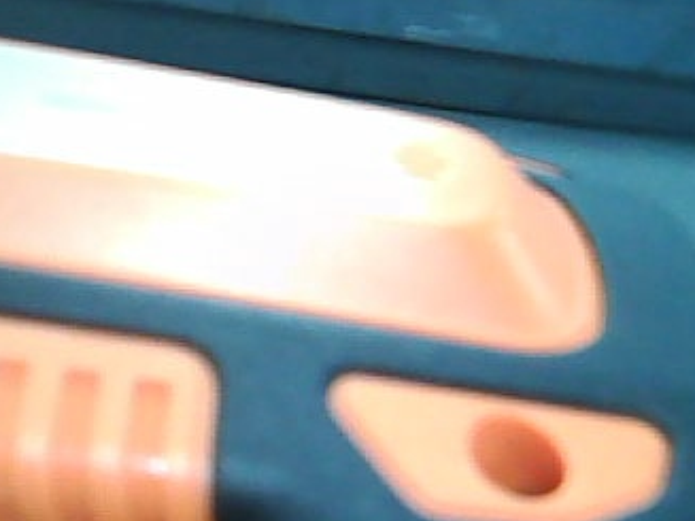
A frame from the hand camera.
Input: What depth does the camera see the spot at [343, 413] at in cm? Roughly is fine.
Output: 6 cm
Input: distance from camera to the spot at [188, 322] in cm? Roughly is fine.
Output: 6 cm
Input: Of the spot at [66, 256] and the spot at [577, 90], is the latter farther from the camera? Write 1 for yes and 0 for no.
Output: 1
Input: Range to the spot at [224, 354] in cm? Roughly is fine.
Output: 6 cm
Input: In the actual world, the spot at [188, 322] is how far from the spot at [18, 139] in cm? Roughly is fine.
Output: 2 cm
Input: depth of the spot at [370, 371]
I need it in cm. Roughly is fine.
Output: 6 cm
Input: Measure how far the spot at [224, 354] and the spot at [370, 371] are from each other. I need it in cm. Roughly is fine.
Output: 1 cm
